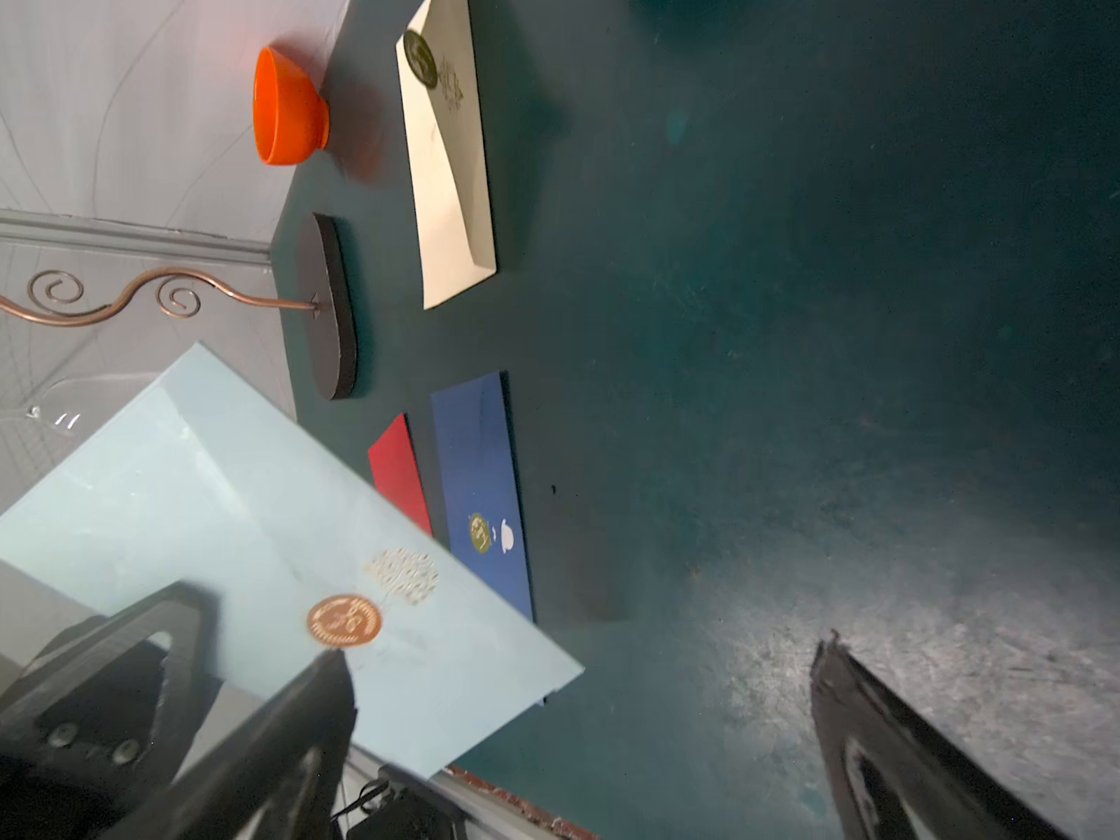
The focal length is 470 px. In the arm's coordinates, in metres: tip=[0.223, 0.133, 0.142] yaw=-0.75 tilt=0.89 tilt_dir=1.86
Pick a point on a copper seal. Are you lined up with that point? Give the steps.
Copper seal: at (343, 620)
Spot straight below the gripper: (823, 537)
Error right in the picture ≈ -0.144 m
Error up in the picture ≈ -0.039 m
Picture right, in the arm's axes = (cos(yaw), sin(yaw)) = (cos(-0.75), sin(-0.75)) = (0.732, -0.682)
Picture up, in the arm's axes = (-sin(yaw), cos(yaw)) = (0.682, 0.732)
Move = error right × picture right + error up × picture up = -0.144 × (0.732, -0.682) + (-0.039) × (0.682, 0.732) = (-0.132, 0.070) m
Goal = tip + move = (0.223, 0.133) + (-0.132, 0.070) = (0.091, 0.203) m
Distance to move = √((-0.132)² + 0.070²) = 0.149 m
Lined up (within 0.02 m)? 0.149 ≥ 0.02, so no
